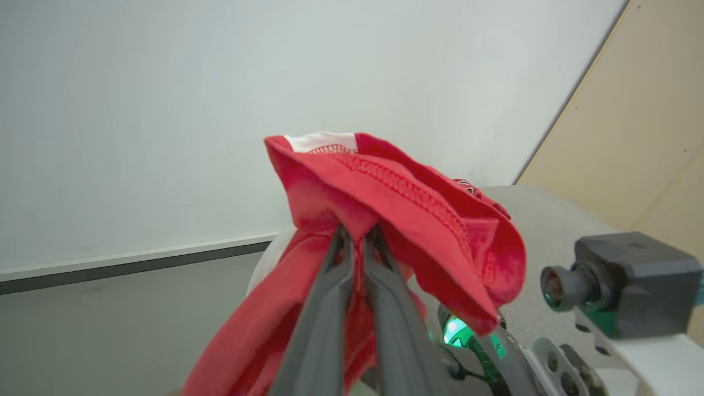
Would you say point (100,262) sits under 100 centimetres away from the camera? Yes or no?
Yes.
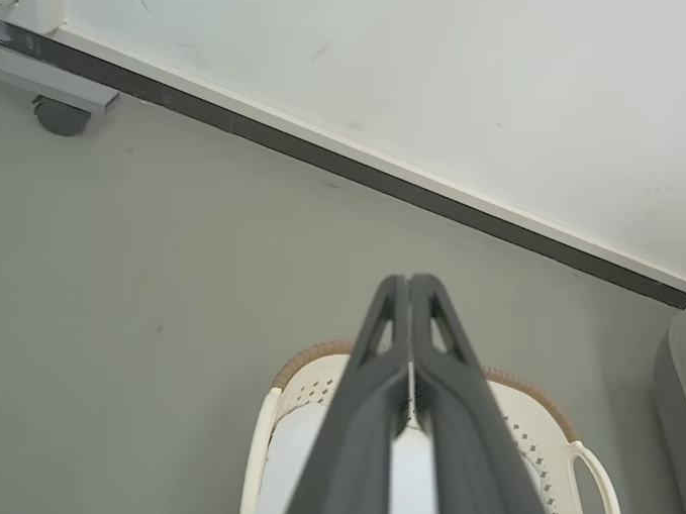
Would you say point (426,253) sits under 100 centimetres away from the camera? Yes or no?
Yes.
